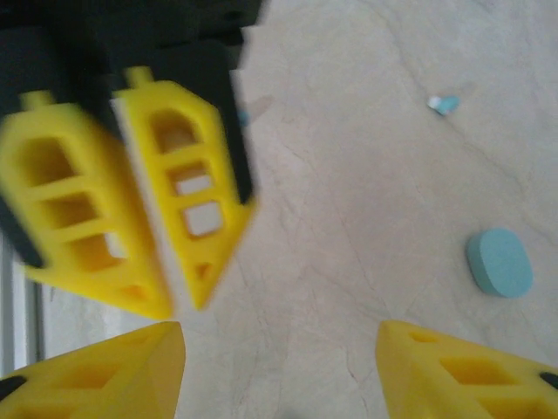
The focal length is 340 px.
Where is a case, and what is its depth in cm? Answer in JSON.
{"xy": [499, 263], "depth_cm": 28.5}
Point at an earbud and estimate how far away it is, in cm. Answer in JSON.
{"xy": [444, 105], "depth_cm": 32.8}
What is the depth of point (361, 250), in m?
0.304
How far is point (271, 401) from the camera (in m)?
0.273
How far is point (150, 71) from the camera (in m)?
0.075
